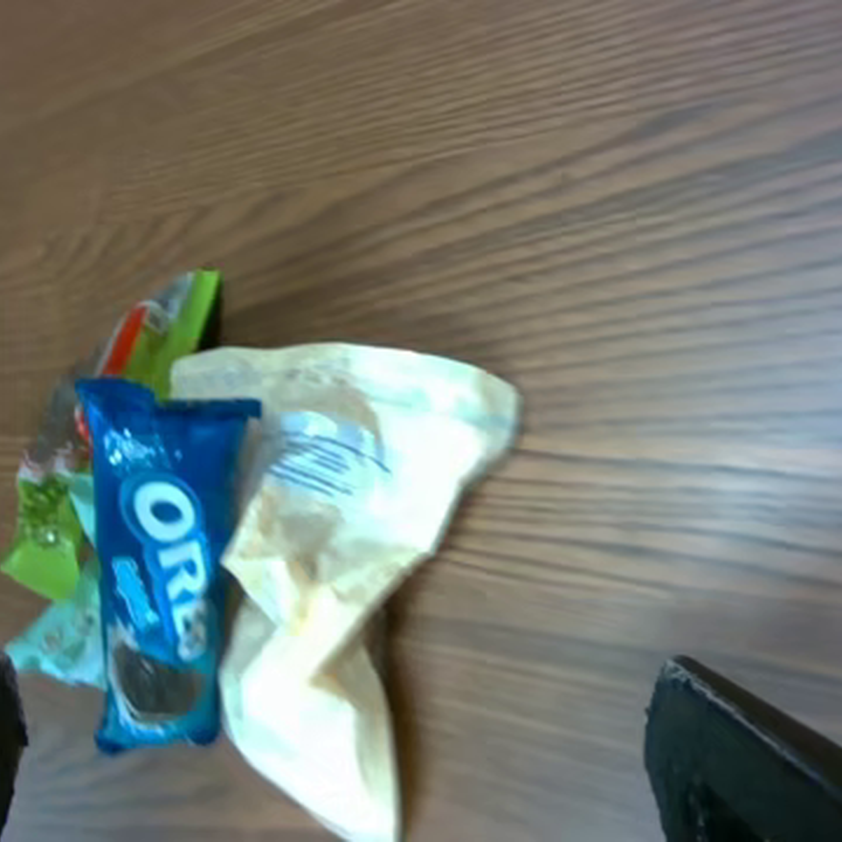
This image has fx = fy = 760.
Say whether the blue packet @ (167, 445) is left of the gripper. Return a boolean.

true

Could you estimate how far the blue packet @ (167, 445) is from the camera? Roughly is fine. Tell me briefly.

From where the picture was taken, the blue packet @ (167, 445) is about 252 mm away.

